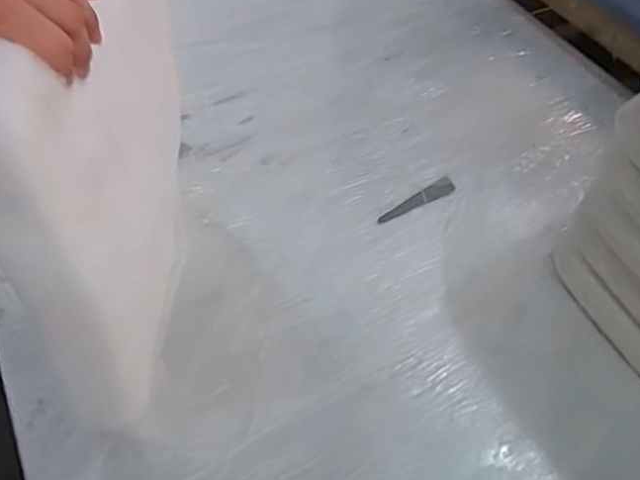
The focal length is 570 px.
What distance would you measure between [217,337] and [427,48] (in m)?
0.770

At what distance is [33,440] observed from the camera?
0.698 m

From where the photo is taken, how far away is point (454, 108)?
3.491 feet

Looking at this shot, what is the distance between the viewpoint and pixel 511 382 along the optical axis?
724 millimetres

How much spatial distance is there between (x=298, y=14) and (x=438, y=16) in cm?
31.5

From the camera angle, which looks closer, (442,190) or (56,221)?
(56,221)

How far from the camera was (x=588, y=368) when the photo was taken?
0.723 m

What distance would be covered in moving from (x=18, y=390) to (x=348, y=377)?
41.2 centimetres

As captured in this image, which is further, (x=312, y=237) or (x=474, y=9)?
(x=474, y=9)

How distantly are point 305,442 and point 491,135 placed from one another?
0.639 meters

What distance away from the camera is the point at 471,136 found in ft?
3.332

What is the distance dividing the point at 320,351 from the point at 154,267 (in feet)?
0.813

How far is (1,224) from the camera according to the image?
14.96 inches

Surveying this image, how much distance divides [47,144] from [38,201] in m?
0.037

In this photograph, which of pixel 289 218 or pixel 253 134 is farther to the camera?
pixel 253 134

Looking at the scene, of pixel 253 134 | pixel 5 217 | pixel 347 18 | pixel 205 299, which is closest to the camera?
pixel 5 217

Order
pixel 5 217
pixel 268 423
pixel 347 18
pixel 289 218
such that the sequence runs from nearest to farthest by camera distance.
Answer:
pixel 5 217 → pixel 268 423 → pixel 289 218 → pixel 347 18

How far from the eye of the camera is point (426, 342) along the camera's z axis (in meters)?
0.765

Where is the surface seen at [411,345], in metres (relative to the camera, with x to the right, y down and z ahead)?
(0.124, 0.143, 0.762)

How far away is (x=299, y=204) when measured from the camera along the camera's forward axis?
0.914m

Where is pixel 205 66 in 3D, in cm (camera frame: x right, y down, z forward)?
(-22.5, -34.3, 113.3)

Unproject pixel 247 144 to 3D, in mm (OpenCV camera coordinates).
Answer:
(-125, -166, 998)

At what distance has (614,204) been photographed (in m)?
0.675
